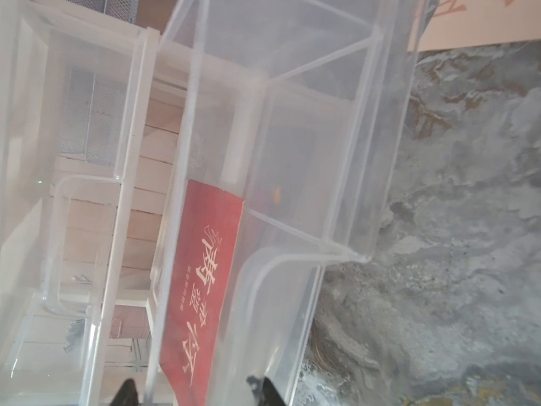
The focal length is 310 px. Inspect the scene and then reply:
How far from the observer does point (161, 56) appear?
175 mm

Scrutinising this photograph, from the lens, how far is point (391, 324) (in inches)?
7.15

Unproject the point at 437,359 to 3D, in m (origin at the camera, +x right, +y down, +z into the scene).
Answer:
(0.074, 0.068, 0.161)

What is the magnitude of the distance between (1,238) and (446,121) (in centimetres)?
23.6

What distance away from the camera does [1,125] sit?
131mm

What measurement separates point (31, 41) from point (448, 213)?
0.223m

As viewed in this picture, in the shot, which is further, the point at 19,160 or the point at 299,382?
the point at 299,382

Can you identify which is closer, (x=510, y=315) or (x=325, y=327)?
(x=510, y=315)

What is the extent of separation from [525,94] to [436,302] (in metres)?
0.088

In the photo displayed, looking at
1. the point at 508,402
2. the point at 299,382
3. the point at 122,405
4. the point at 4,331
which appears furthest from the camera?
the point at 299,382

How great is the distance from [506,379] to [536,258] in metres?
0.044

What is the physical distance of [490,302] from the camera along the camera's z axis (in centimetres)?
14.9

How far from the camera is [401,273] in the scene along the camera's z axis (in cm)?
18.3

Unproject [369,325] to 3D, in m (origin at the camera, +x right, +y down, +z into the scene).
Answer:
(0.054, 0.066, 0.192)

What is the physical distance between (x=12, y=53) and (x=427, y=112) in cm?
21.2

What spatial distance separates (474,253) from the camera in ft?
0.516

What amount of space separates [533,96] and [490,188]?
0.035m

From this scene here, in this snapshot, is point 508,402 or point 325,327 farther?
point 325,327

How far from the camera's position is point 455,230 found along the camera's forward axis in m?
0.166

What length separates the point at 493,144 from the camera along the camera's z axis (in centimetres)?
16.0

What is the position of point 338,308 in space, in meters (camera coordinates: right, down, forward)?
(0.041, 0.064, 0.212)

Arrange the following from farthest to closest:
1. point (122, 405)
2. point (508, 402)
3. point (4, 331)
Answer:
point (4, 331) → point (508, 402) → point (122, 405)

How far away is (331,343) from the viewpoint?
212mm
